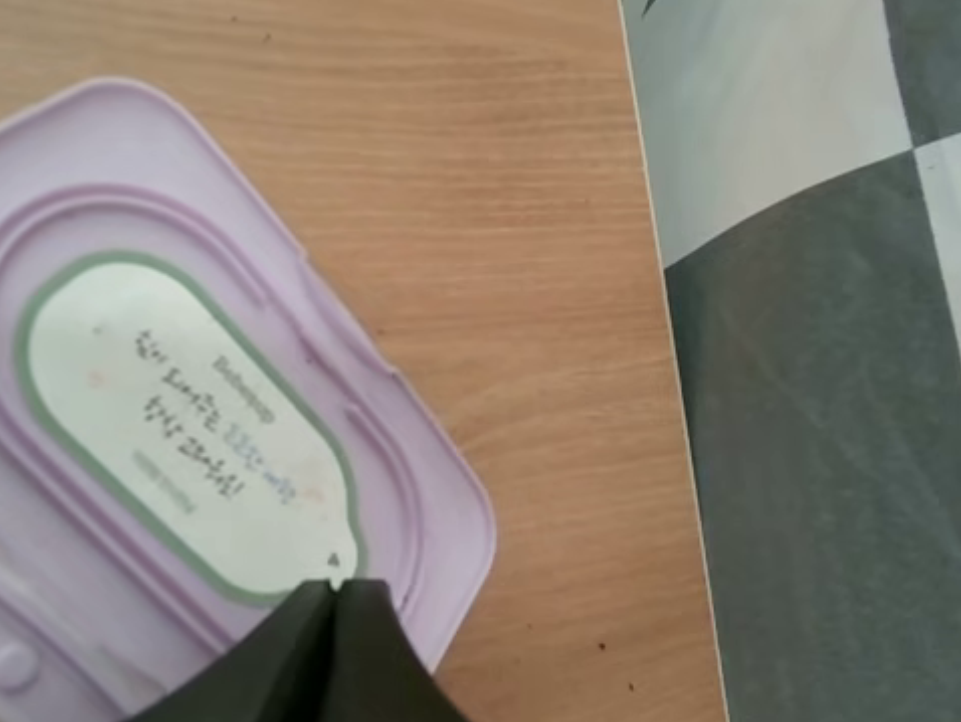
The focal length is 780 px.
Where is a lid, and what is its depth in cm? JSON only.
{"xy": [69, 310], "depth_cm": 15.6}
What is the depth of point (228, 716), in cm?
7.2
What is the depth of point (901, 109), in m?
0.19
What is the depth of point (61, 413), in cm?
15.1
